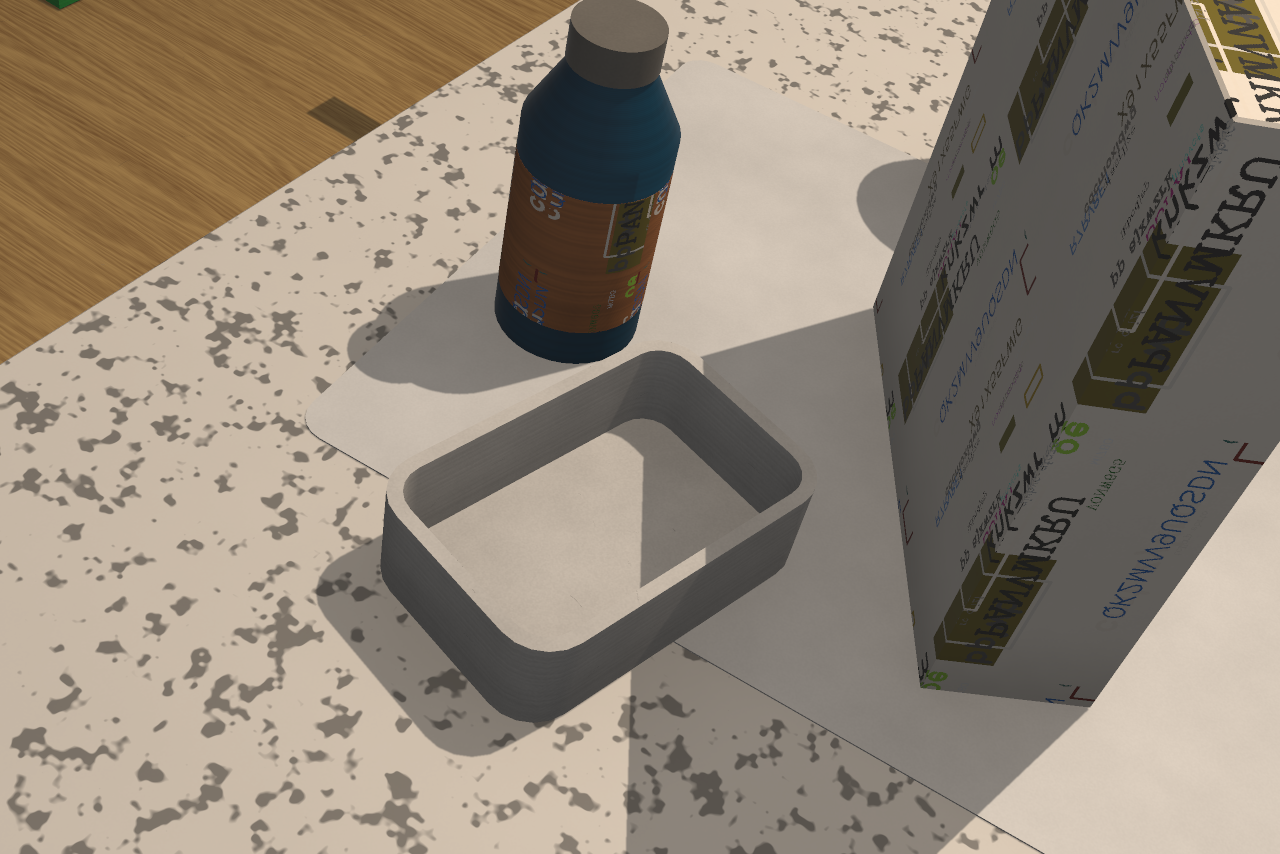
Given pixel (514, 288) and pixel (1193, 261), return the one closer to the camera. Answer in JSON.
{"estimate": "pixel (1193, 261)"}
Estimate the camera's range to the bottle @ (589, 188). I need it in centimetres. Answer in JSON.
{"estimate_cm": 47.3}
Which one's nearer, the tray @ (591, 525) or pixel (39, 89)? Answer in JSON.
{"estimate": "tray @ (591, 525)"}
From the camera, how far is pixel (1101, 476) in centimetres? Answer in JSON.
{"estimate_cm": 38.9}
